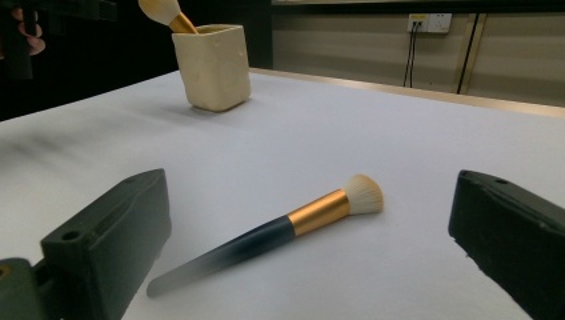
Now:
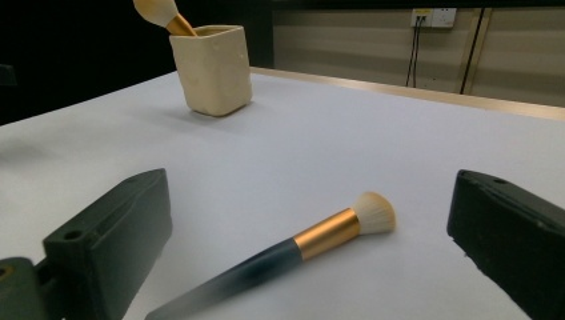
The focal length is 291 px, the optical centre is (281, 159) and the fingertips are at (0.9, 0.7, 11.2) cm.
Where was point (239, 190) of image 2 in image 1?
[236, 176]
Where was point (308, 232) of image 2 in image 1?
[301, 210]
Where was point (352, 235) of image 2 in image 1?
[342, 214]
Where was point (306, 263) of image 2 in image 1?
[298, 239]
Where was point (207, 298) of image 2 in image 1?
[202, 269]
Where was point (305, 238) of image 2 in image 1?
[299, 215]
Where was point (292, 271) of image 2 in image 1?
[284, 246]
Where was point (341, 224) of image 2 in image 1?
[332, 203]
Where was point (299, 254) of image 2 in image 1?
[292, 229]
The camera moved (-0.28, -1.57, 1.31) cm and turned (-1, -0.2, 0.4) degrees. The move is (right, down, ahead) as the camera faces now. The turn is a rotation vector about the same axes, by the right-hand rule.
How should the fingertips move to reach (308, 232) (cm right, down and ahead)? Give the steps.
Match in image 1: (301, 210)
Lens distortion: small
Corrected for the turn = (301, 210) rotated by (1, 0.2, -0.4) degrees = (302, 205)
Parallax in y = 205 − 232 = -27 px
Pixels from centre = 205 − 159 = 46 px
Depth = (focal length × move down − pixels from centre × move ahead) / parallax = (291 × (-1.57) − 46 × 1.31) / (-27) = (-456.87 − 60.26) / (-27) = -517.13 / (-27) = 19.2 cm
Right of the camera = (x − centre x) × depth / focal length = (308 − 281) × 19.2 / 291 = 1.8 cm
Down from the camera = (y − centre y) × depth / focal length = (232 − 159) × 19.2 / 291 = 4.8 cm
From the fingertips = (right, down, depth) − fingertips = (1.8, 4.8, 19.2) − (0.9, 0.7, 11.2) = (0.9, 4.1, 8.0) cm
If I closed now, would that point be between the fingertips? no
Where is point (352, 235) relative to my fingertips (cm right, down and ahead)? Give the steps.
Match in image 1: (342, 214)
Lens distortion: small
Corrected for the turn = (342, 214) rotated by (1, 0.2, -0.4) degrees = (343, 208)
Parallax in y = 208 − 235 = -27 px
Pixels from centre = 208 − 159 = 49 px
Depth = (focal length × move down − pixels from centre × move ahead) / parallax = (291 × (-1.57) − 49 × 1.31) / (-27) = (-456.87 − 64.19) / (-27) = -521.06 / (-27) = 19.3 cm
Right of the camera = (x − centre x) × depth / focal length = (352 − 281) × 19.3 / 291 = 4.7 cm
Down from the camera = (y − centre y) × depth / focal length = (235 − 159) × 19.3 / 291 = 5.0 cm
From the fingertips = (right, down, depth) − fingertips = (4.7, 5.0, 19.3) − (0.9, 0.7, 11.2) = (3.8, 4.3, 8.1) cm
If I closed now, would that point be between the fingertips? no
